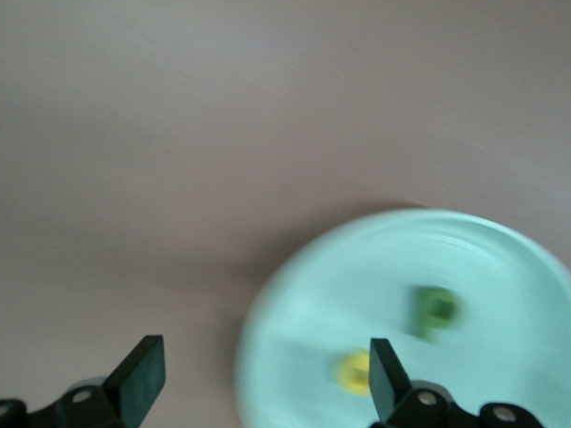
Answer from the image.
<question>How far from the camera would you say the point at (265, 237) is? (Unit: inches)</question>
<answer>About 8.7 inches</answer>
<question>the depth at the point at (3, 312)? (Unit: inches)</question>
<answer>About 9.2 inches</answer>
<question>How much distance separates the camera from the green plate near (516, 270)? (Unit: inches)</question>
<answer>About 8.2 inches</answer>
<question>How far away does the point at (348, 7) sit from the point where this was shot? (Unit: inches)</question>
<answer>About 7.8 inches</answer>
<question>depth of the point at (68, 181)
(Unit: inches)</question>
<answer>About 8.6 inches</answer>
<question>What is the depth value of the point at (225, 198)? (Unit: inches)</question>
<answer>About 8.6 inches</answer>
